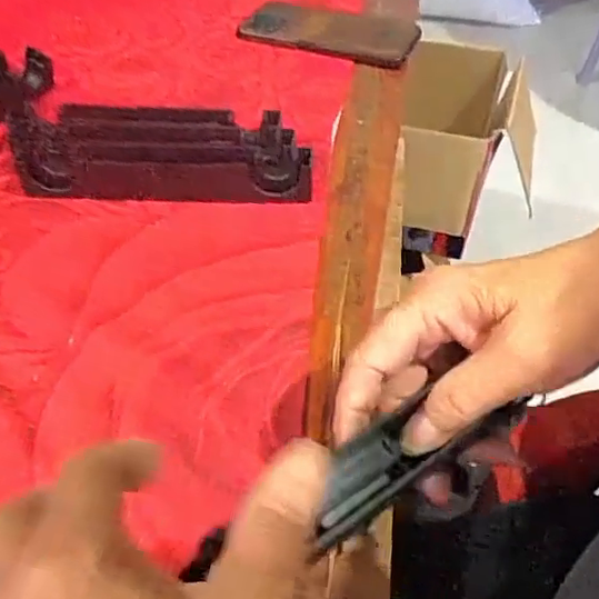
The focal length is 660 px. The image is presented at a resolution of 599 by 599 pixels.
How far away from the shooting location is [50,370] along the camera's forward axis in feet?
1.140

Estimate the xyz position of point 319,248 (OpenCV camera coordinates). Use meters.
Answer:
(0.013, -0.032, 0.415)

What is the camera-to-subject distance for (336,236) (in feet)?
1.395

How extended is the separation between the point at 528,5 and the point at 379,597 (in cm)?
178.0

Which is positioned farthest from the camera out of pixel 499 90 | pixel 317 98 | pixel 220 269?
pixel 499 90

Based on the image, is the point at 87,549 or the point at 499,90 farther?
the point at 499,90

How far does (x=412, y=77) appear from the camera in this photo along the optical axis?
2.812 ft

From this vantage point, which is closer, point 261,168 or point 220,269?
point 220,269

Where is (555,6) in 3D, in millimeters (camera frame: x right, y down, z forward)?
(700, -803, 1786)

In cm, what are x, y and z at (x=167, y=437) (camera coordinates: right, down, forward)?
(-6.4, 6.7, 32.1)

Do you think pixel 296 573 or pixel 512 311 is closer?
pixel 296 573

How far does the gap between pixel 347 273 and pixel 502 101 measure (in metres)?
0.584

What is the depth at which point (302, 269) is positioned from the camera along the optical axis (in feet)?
1.308

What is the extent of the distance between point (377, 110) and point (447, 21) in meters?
1.288

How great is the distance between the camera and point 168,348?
35.9 centimetres

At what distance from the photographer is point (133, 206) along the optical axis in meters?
0.444

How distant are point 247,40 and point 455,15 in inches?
49.97

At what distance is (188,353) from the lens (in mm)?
358

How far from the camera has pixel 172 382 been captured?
343mm

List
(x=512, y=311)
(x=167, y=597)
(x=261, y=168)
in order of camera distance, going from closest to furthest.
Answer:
(x=167, y=597) < (x=512, y=311) < (x=261, y=168)

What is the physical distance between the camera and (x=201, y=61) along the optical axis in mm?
587

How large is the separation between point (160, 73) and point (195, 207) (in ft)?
0.648

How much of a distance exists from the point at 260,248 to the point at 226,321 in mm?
64
